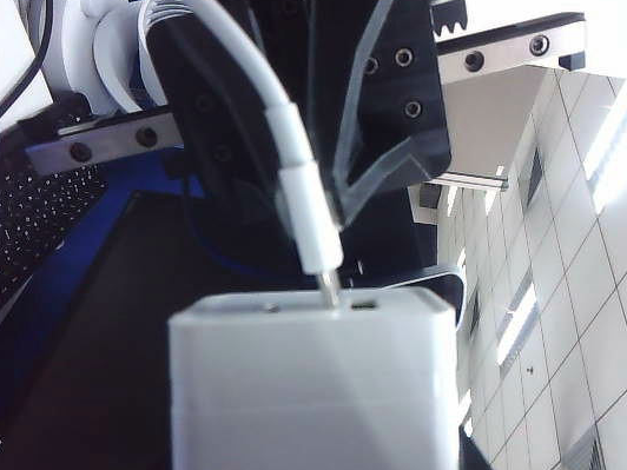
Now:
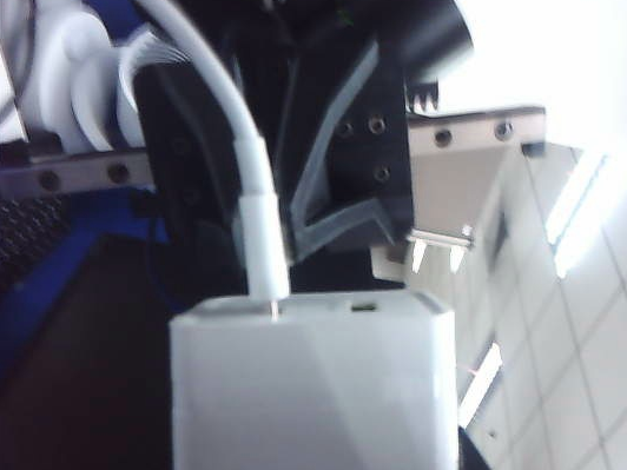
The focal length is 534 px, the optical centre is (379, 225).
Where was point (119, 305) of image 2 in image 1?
[158, 260]
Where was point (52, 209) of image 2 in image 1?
[86, 170]
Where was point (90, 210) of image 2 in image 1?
[123, 168]
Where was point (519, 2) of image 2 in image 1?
out of view
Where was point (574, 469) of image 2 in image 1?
[613, 400]
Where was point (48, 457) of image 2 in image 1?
[103, 405]
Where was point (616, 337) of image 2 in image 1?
out of view
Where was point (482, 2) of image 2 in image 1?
out of view
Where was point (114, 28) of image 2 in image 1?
out of view
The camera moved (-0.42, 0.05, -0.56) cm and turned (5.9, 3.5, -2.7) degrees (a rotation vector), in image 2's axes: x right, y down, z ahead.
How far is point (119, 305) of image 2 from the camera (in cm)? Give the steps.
Same point in image 1: (158, 260)
Lens distortion: small
Corrected for the turn = (158, 260) rotated by (-5.9, -3.5, 2.7) degrees = (113, 306)
Disparity in x = 113 - 119 = -6 px, too small to triangulate
Estimated depth ≈ 57.8 cm
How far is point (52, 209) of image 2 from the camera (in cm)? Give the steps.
Same point in image 1: (86, 170)
Lens distortion: small
Corrected for the turn = (86, 170) rotated by (-5.9, -3.5, 2.7) degrees = (46, 209)
Disparity in x = 46 - 52 = -6 px, too small to triangulate
Estimated depth ≈ 69.9 cm
